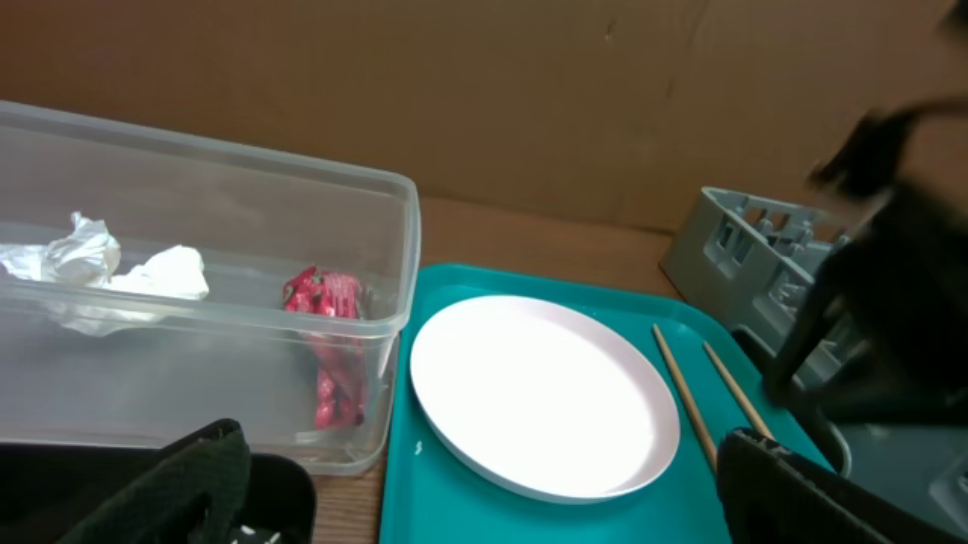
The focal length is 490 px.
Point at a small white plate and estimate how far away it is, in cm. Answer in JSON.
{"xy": [546, 398], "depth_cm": 34.2}
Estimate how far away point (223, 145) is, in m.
0.339
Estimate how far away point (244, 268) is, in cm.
38.5
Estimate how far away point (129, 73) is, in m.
0.507
